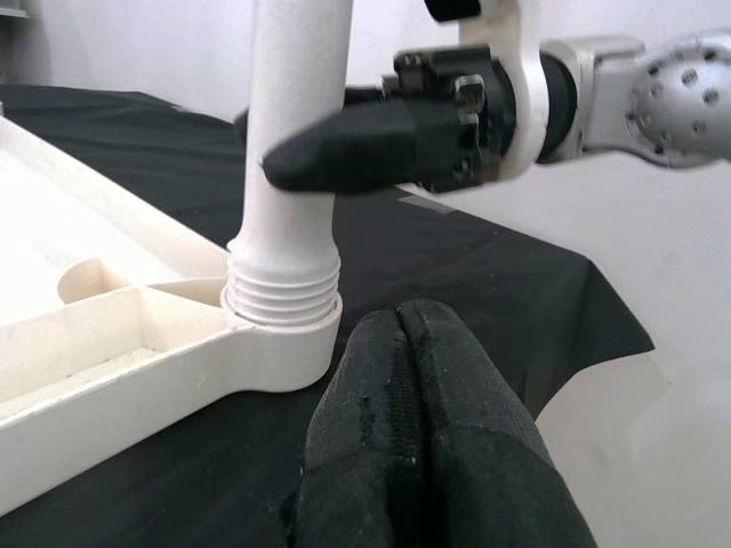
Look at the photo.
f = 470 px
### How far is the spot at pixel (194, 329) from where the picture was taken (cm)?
23.0

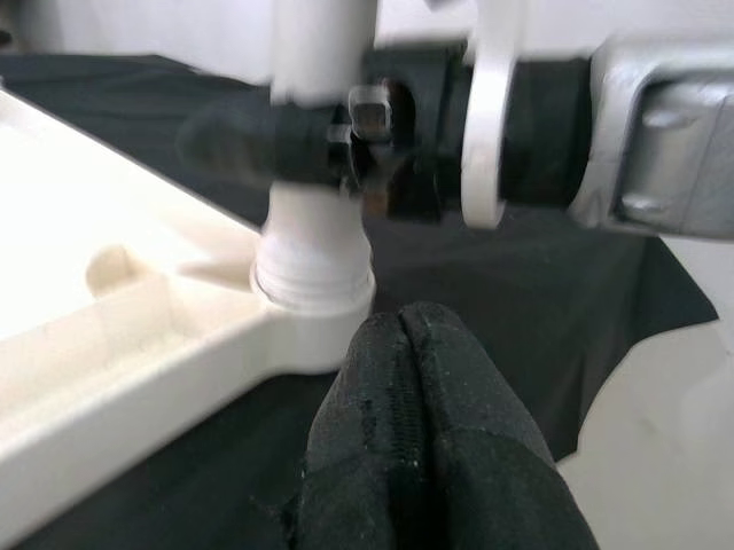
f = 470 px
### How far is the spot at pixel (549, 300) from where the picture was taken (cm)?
30.5

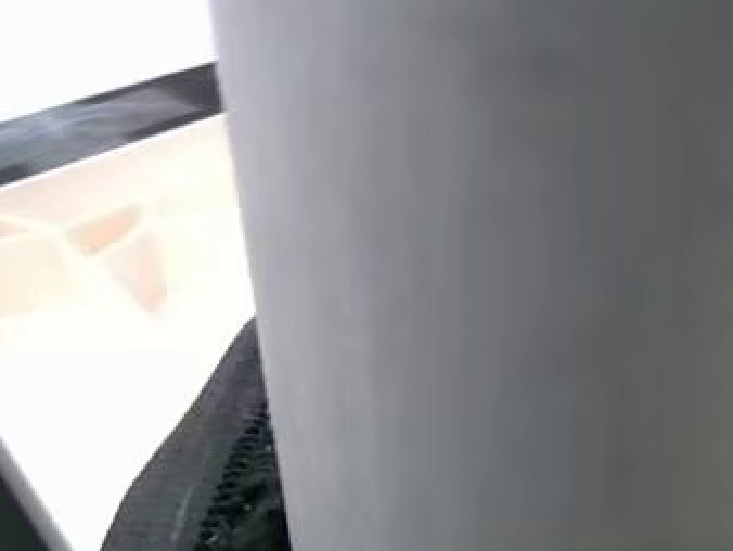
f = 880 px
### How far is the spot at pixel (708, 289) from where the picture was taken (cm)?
4.3

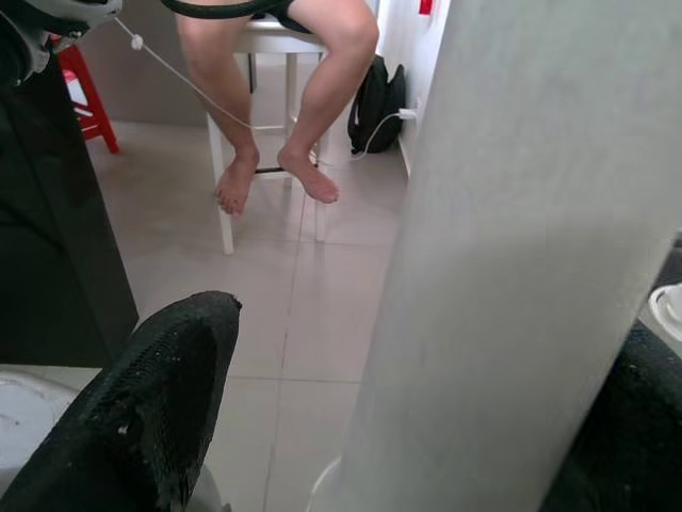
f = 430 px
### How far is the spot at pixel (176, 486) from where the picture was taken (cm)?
7.2

